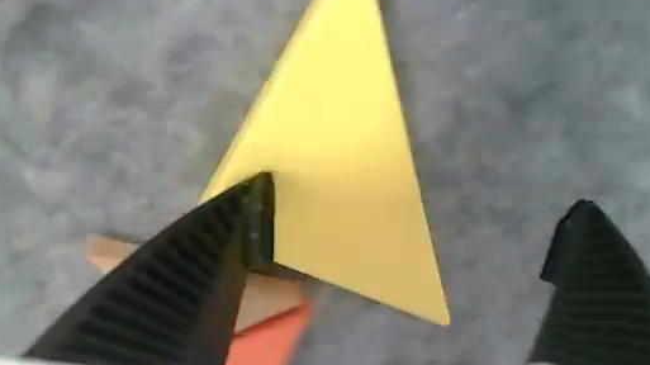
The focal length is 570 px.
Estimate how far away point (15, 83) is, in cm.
10.9
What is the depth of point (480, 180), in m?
0.140
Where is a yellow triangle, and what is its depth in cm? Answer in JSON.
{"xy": [326, 127], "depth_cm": 11.7}
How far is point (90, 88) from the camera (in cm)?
11.2
